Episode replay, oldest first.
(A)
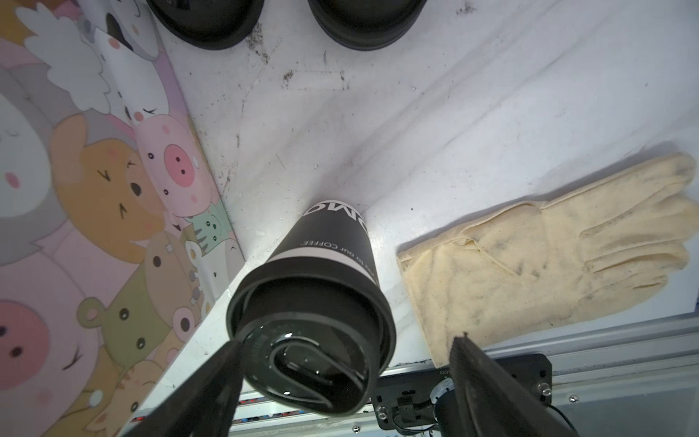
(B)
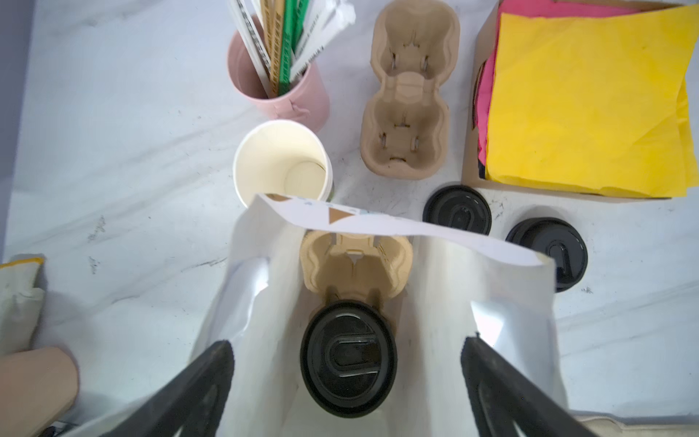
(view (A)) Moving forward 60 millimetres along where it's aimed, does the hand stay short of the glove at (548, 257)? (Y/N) Y
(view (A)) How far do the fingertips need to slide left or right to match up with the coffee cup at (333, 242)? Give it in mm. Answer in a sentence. It comes to 5 millimetres to the left.
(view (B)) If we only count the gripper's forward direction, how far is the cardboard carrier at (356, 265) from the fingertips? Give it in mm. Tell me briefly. Close to 165 millimetres.
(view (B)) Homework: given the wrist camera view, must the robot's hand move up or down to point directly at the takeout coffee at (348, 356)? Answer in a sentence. Go down.
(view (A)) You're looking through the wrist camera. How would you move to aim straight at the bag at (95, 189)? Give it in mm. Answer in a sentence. Shift 118 millimetres to the left and 43 millimetres up.
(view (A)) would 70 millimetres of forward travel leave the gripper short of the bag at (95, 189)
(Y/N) N
